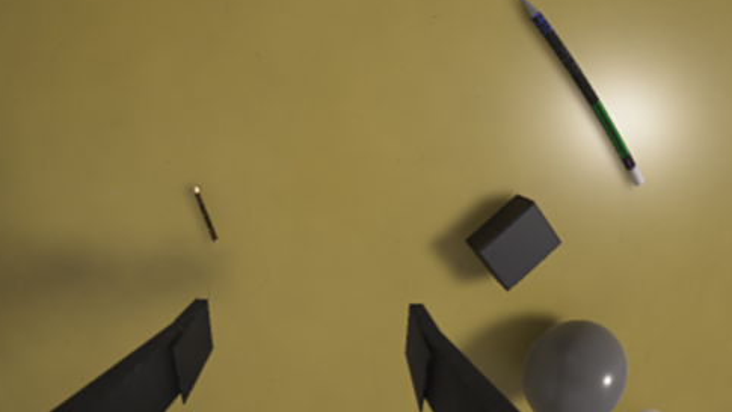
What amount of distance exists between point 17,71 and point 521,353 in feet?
1.219

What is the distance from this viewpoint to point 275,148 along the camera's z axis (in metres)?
0.224

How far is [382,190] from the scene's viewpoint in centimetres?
23.2

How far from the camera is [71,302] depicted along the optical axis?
9.10 inches

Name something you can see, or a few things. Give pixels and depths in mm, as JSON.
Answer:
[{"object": "bolt", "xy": [204, 212], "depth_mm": 223}, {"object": "ball", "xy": [574, 375], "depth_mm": 200}, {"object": "block", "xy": [513, 240], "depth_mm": 217}, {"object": "pen", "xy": [584, 89], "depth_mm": 224}]

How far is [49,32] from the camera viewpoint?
19.9 cm

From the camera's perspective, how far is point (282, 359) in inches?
9.73

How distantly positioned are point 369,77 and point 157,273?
0.164 meters

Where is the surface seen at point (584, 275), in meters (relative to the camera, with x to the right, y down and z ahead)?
(0.141, 0.044, 0.252)

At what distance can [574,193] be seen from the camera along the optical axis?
24.1 cm

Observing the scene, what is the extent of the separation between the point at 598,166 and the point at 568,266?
0.209 ft

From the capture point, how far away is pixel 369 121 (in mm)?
225

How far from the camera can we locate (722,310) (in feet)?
0.891

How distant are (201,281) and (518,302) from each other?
0.189 m

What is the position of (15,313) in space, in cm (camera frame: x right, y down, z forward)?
(-24.6, 7.8, 23.0)
